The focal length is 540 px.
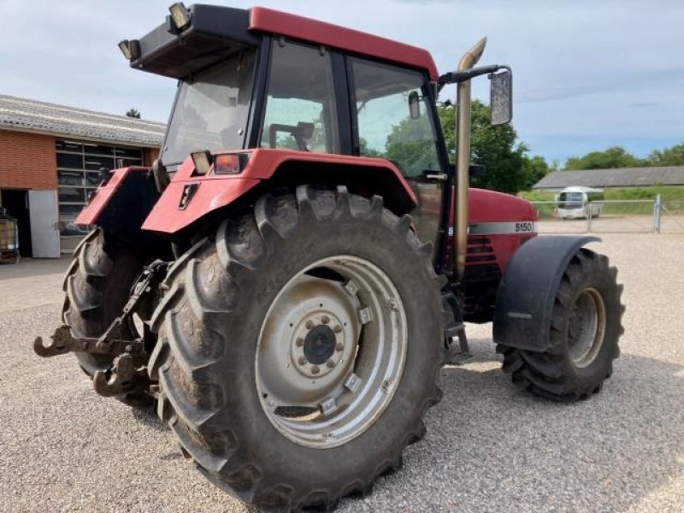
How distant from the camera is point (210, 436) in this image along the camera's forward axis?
6.98 feet

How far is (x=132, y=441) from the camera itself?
3.23 metres

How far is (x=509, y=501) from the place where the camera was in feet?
8.35

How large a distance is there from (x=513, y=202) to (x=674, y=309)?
159 inches

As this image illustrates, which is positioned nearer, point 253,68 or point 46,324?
point 253,68

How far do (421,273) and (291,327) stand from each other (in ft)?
2.38

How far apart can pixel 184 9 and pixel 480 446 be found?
2804mm

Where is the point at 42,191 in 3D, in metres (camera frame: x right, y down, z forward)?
(-8.53, -1.84, 15.32)

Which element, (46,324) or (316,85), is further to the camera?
(46,324)

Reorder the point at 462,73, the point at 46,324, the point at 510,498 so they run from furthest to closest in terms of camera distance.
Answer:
the point at 46,324
the point at 462,73
the point at 510,498

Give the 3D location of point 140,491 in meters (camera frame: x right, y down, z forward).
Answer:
(-0.99, 1.16, 2.66)

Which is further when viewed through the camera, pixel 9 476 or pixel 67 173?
pixel 67 173

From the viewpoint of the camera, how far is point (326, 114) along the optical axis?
10.2ft

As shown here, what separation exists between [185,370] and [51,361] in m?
3.75

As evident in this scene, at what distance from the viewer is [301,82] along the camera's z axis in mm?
2977

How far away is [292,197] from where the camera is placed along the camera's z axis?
2.47 m

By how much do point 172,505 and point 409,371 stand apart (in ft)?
4.30

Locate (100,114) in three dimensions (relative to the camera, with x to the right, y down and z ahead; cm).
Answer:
(-1044, -612, 2328)

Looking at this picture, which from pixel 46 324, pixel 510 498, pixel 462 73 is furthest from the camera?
pixel 46 324

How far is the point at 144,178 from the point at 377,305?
6.11ft

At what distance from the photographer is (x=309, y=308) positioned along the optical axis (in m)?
2.75

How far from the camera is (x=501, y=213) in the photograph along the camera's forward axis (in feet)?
14.8

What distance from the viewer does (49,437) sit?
3303 millimetres
